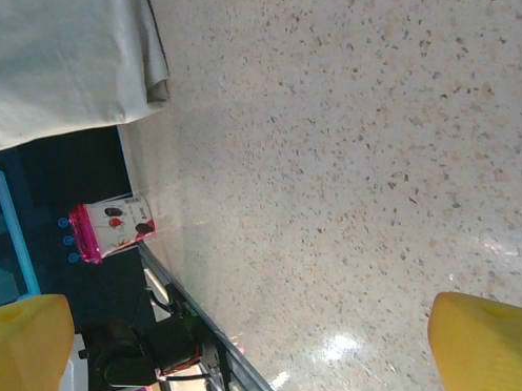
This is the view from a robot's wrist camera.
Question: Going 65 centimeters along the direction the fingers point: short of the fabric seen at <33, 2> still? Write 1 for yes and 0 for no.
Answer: 0

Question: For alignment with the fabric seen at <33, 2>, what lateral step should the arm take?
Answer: left: 21.5 centimeters

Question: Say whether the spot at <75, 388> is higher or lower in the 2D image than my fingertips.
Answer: lower

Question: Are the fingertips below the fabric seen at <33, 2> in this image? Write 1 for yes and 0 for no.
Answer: 1

